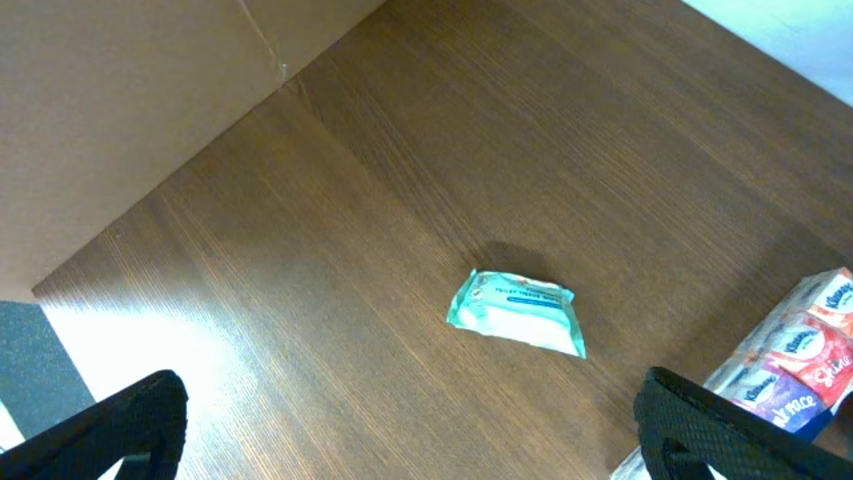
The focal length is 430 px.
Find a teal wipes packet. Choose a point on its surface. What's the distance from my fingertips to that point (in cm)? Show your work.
Where the fingertips would meet: pixel (423, 394), depth ≈ 9.5 cm
Teal wipes packet: pixel (513, 307), depth ≈ 39.0 cm
Ahead = object depth − fingertip depth = 39.0 − 9.5 = 29.5 cm
Right of the fingertips ≈ 7.8 cm
Down from the fingertips ≈ 2.5 cm
Total distance = √(ahead² + right² + down²) = √(29.5² + 7.8² + 2.5²) = 30.6 cm
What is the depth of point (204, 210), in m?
0.505
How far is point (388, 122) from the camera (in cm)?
51.5
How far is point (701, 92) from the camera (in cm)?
48.6
